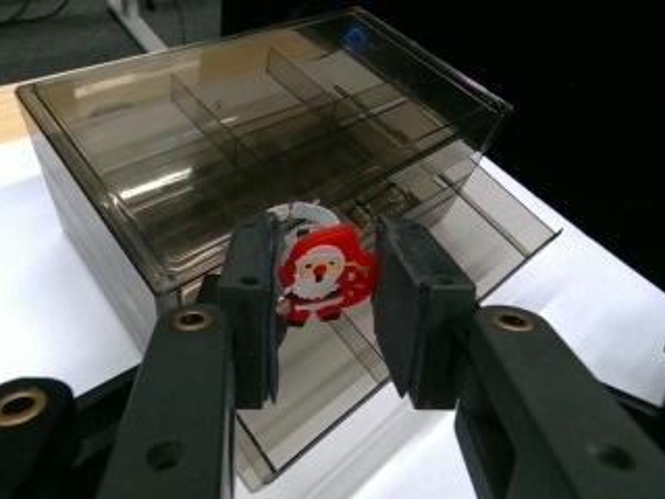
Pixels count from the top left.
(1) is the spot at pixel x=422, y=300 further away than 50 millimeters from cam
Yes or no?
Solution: yes
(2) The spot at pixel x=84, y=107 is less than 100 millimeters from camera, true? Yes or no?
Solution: no
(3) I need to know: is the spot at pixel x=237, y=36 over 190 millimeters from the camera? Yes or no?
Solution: yes
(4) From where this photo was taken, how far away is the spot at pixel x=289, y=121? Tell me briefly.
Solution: I'd say 270 millimeters.
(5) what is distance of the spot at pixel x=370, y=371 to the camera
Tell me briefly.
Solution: 262 millimeters.
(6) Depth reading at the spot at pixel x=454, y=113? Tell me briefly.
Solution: Estimated at 287 millimeters.
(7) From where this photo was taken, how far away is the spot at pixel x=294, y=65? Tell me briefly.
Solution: Approximately 282 millimeters.
